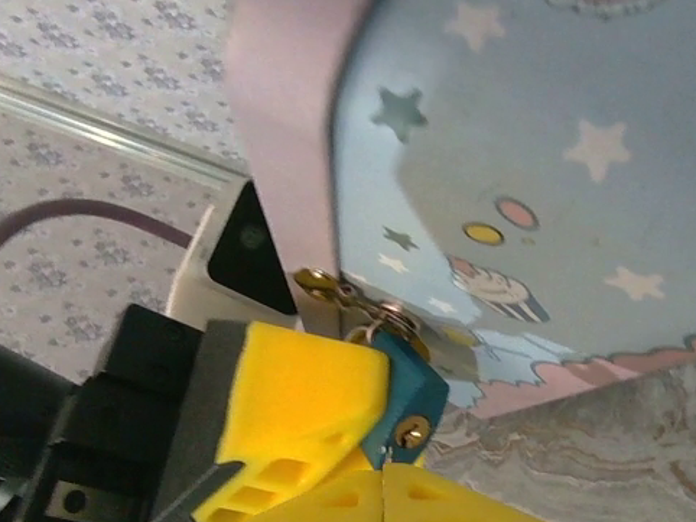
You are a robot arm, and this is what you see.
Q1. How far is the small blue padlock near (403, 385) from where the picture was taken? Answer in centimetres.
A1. The range from the camera to the small blue padlock near (403, 385) is 12.3 cm.

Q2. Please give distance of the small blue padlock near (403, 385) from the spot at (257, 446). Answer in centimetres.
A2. The actual distance between the small blue padlock near (403, 385) and the spot at (257, 446) is close to 3.4 cm.

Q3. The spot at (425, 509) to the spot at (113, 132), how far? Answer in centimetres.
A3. The spot at (113, 132) lies at a distance from the spot at (425, 509) of about 90.7 cm.

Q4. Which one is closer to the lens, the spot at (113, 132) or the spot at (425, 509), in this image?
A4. The nearer to the camera, of the spot at (113, 132) and the spot at (425, 509), is the spot at (425, 509).

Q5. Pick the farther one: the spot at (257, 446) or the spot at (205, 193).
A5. Of the two, the spot at (257, 446) and the spot at (205, 193), the farther is the spot at (205, 193).

